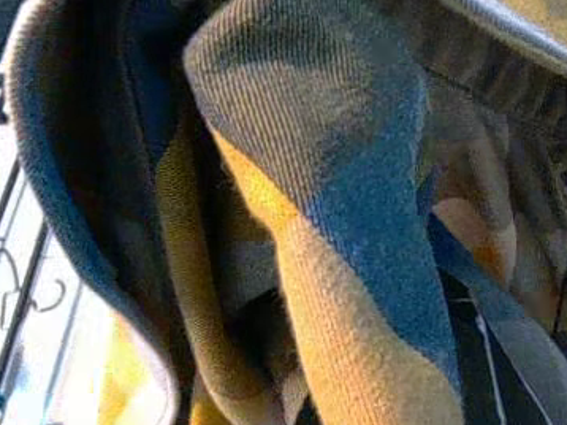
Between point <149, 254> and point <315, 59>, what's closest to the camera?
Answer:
Point <315, 59>
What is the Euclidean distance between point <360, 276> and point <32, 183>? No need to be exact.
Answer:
Roughly 4 centimeters
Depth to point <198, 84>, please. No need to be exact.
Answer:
Roughly 7 centimeters
